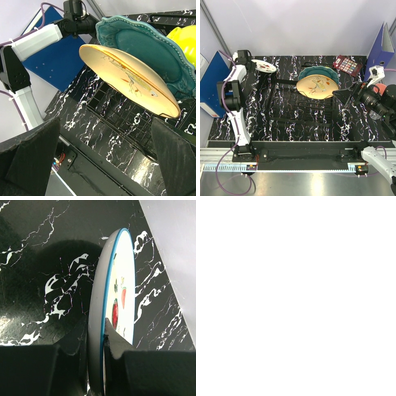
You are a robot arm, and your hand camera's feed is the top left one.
jaw tip to the cream floral plate @ column 133, row 80 distance:
16.0 centimeters
the teal scalloped plate @ column 149, row 49 approach-axis distance ahead of gripper:
13.6 centimeters
the small yellow-green bowl @ column 194, row 40 fingertip range:
22.7 centimeters
the teal scalloped plate @ column 149, row 49 side relative to gripper (left/right):
right
